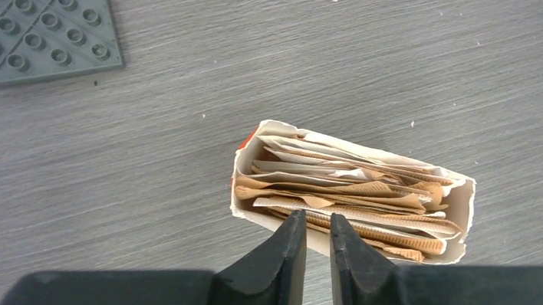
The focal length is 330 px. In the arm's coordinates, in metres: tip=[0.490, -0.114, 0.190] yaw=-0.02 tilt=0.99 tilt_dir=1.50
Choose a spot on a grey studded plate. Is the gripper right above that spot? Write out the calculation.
Grey studded plate: pixel (51, 32)
Spot straight below the gripper: (311, 219)
Error right in the picture ≈ -0.227 m
Error up in the picture ≈ 0.163 m
Picture right, in the arm's axes = (cos(yaw), sin(yaw)) = (cos(-0.02), sin(-0.02)) = (1.000, -0.020)
Picture up, in the arm's axes = (-sin(yaw), cos(yaw)) = (0.020, 1.000)
Move = error right × picture right + error up × picture up = -0.227 × (1.000, -0.020) + 0.163 × (0.020, 1.000) = (-0.224, 0.168) m
Target = tip + move = (0.490, -0.114) + (-0.224, 0.168) = (0.266, 0.054) m
Distance to move = √((-0.224)² + 0.168²) = 0.280 m
Lined up (within 0.02 m)? 0.280 ≥ 0.02, so no
